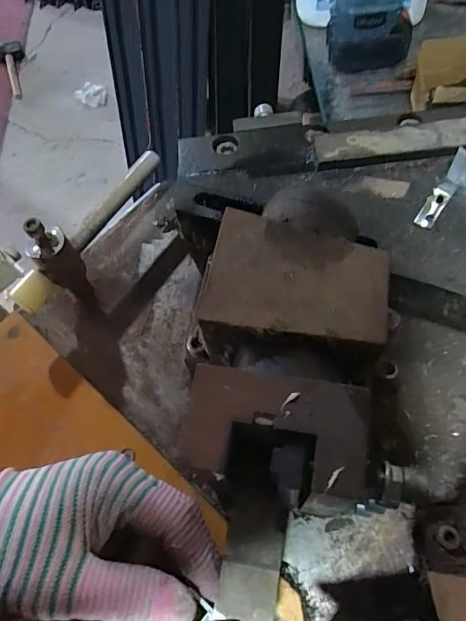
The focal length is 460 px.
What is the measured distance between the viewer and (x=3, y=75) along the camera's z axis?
201.9 centimetres

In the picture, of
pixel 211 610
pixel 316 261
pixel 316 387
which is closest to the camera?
pixel 316 387

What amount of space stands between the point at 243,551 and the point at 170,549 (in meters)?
0.037

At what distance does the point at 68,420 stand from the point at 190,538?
0.466ft

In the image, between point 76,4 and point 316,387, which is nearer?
point 316,387

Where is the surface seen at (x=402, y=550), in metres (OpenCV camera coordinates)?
(0.105, 0.148, 0.283)

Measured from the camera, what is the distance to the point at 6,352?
0.365 meters

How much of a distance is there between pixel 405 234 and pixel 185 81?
50.64 inches

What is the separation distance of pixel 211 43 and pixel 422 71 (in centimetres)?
79.9

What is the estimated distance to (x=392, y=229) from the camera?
0.333 meters

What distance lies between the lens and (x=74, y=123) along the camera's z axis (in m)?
1.788

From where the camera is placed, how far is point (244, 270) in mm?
276

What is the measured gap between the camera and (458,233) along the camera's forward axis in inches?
12.95

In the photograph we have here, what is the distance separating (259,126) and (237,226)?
0.151 metres

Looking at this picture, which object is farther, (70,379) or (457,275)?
(70,379)

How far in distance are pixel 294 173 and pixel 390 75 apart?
41.7 cm

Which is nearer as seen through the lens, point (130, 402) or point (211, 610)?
point (211, 610)

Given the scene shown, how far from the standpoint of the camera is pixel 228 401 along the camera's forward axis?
20.6cm

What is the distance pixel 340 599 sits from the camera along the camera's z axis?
27.3cm

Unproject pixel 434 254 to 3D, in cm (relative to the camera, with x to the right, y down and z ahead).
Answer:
(14.2, -4.0, 32.4)

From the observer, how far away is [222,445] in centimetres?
20.0

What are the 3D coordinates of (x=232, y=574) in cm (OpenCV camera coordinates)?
(0.0, 13.6, 23.6)

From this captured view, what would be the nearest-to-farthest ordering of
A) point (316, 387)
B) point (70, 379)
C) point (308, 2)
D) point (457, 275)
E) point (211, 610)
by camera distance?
point (316, 387) → point (211, 610) → point (457, 275) → point (70, 379) → point (308, 2)
